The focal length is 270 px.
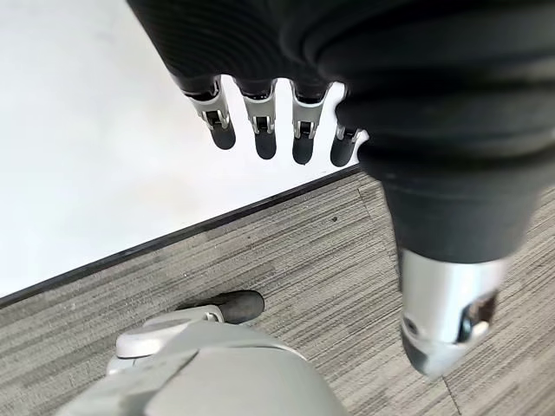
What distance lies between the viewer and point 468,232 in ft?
0.204

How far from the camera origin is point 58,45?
20.2cm

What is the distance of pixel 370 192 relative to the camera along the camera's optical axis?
0.666 meters

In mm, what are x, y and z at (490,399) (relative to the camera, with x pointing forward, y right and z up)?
(659, 502, -431)

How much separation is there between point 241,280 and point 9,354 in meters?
0.422

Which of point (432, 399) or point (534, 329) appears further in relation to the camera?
point (534, 329)

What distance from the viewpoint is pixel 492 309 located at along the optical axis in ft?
0.249

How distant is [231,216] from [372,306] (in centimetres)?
37.9

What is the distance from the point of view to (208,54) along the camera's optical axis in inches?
2.90

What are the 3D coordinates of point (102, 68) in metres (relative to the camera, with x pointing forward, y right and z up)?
(0.225, -0.148, 0.126)

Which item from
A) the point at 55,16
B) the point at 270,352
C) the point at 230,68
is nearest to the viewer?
the point at 230,68

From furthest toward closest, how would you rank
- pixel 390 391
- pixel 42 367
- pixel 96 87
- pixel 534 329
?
1. pixel 534 329
2. pixel 390 391
3. pixel 42 367
4. pixel 96 87

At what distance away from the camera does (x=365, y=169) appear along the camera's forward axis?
0.226 feet

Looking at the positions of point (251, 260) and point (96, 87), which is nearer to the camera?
point (96, 87)

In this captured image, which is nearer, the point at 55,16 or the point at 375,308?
the point at 55,16

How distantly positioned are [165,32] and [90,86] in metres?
0.224

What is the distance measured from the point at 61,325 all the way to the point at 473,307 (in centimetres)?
64.7

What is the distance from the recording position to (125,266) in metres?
0.534

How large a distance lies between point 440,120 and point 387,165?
0.014 m

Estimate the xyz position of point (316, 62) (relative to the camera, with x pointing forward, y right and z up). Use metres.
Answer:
(0.063, 0.007, 0.037)

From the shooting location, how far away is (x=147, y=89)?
0.253 meters

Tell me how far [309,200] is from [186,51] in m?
0.559

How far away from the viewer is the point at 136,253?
0.536 meters
